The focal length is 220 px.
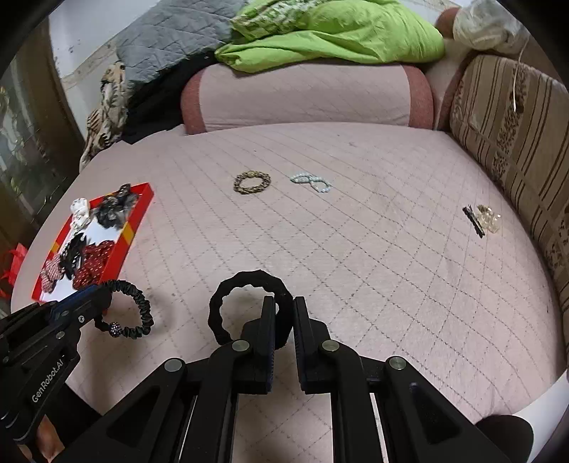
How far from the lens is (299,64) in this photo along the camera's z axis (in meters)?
0.454

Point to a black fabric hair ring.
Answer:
(227, 289)

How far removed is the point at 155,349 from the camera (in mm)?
191

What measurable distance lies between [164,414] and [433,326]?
9.30 inches

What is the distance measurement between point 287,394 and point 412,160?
17.81 inches

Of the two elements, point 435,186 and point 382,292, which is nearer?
point 382,292

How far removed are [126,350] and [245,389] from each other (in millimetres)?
221

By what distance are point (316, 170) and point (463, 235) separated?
26.7 centimetres

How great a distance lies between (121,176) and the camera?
1.543 feet

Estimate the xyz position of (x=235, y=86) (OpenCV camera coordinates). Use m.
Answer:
(-0.132, -0.460, 0.498)

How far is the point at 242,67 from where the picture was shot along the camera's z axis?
0.447 m

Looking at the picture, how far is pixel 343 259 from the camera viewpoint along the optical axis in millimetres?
247

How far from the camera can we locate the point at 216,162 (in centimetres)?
42.2

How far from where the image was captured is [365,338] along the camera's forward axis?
186 millimetres

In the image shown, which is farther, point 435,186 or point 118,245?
point 435,186

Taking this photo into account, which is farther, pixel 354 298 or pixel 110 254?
pixel 110 254

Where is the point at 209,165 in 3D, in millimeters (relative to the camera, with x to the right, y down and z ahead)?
(-149, -169, 418)

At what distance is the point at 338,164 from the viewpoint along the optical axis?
371mm
